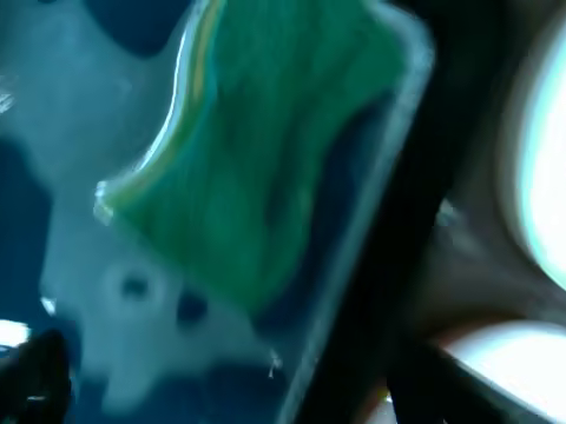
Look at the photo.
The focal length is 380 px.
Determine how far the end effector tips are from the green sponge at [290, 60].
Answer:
0.088 metres
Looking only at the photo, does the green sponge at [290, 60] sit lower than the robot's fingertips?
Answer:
no
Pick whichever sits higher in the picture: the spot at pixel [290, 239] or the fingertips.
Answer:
the spot at pixel [290, 239]
